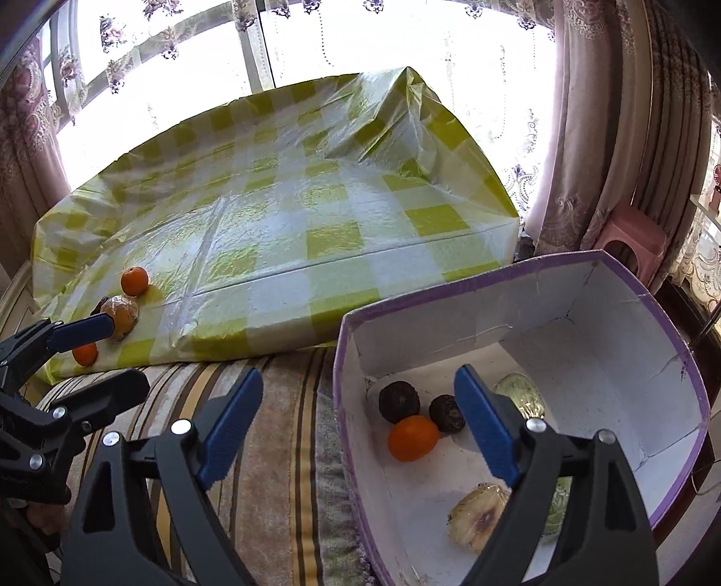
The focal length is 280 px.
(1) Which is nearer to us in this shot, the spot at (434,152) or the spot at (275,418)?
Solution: the spot at (275,418)
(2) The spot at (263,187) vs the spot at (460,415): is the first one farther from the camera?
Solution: yep
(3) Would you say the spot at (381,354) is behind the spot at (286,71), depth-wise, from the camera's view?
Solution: nope
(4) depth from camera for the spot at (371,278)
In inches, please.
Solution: 9.3 inches
